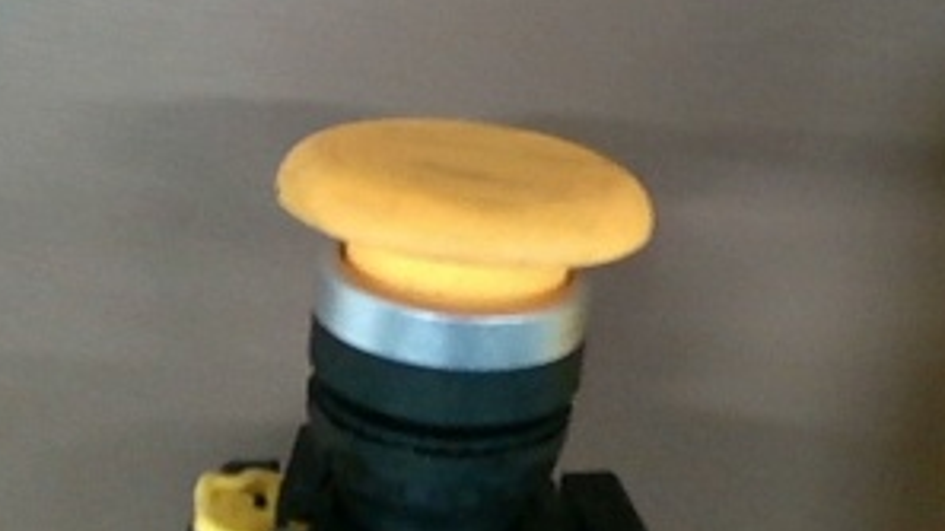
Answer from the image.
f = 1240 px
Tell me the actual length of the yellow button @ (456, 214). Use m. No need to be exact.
about 0.04 m

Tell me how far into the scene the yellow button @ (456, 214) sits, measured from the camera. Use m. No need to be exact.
about 0.12 m

